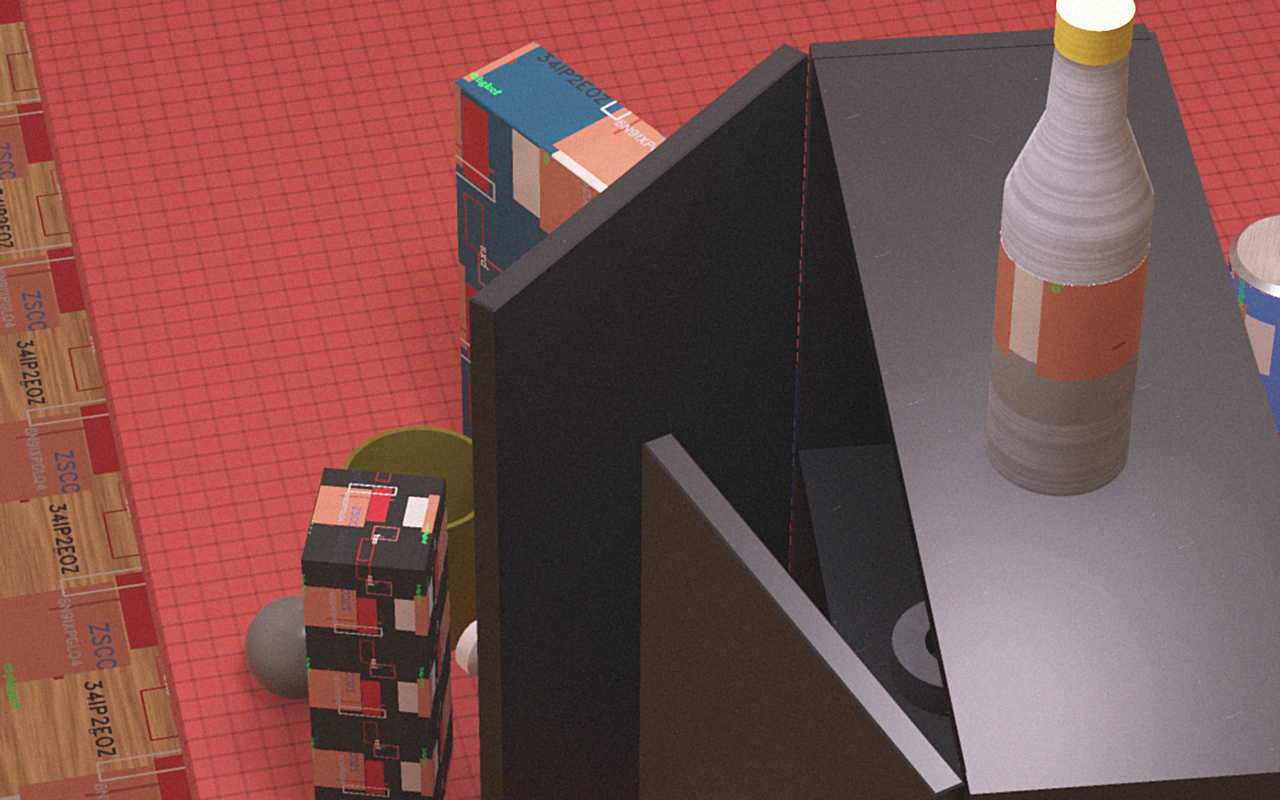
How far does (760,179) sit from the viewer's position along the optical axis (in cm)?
218.1

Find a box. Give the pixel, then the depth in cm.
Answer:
(378,637), 237.3 cm

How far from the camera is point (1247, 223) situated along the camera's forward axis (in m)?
2.86

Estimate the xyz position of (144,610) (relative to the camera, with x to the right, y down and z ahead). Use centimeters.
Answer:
(-38.9, 16.5, 368.2)

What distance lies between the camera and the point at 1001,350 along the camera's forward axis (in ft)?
6.28

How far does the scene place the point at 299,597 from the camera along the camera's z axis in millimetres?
2536

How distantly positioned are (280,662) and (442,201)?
1.469 feet

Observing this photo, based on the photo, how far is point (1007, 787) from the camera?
1.82m

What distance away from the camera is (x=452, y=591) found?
8.342ft

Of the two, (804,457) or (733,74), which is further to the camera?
(733,74)

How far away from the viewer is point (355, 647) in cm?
238.0

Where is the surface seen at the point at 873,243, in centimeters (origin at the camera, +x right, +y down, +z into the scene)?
(10.3, -6.9, 206.5)

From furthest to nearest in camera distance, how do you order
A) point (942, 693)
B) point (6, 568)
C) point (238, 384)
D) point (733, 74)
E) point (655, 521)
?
point (6, 568), point (733, 74), point (238, 384), point (942, 693), point (655, 521)

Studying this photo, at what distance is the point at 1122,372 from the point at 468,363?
753 millimetres

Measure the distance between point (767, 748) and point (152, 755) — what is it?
166.9 centimetres

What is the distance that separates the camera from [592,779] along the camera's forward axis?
7.562 ft

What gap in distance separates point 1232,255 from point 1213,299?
25.24 inches

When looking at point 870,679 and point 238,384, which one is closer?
point 870,679
